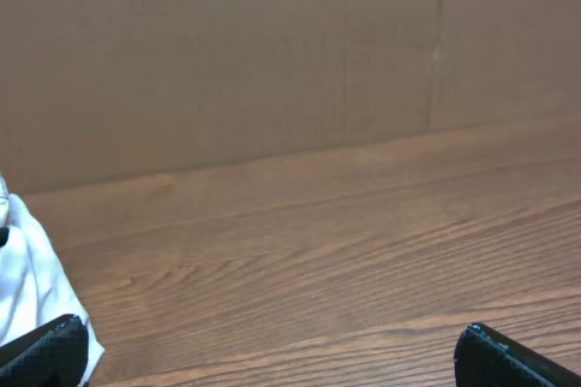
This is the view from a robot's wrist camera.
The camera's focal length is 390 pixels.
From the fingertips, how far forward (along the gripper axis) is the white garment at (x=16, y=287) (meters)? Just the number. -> 0.167
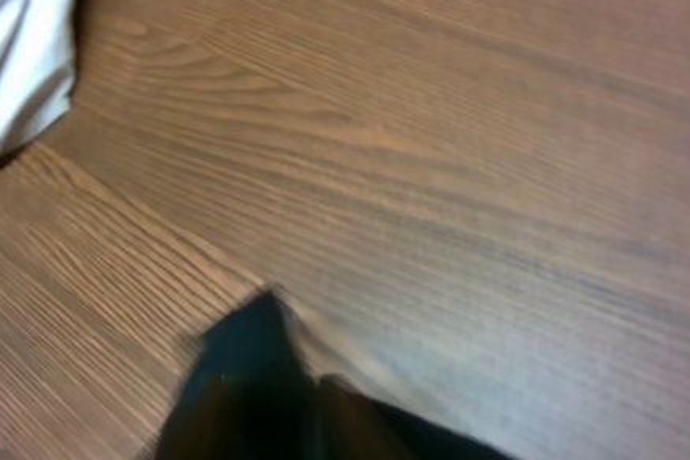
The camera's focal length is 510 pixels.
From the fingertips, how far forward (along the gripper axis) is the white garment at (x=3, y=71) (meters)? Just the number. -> 0.298
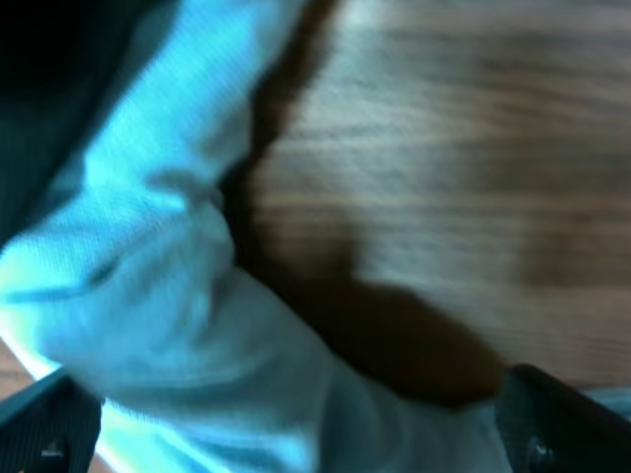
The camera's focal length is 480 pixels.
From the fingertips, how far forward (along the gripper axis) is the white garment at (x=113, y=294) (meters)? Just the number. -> 0.006
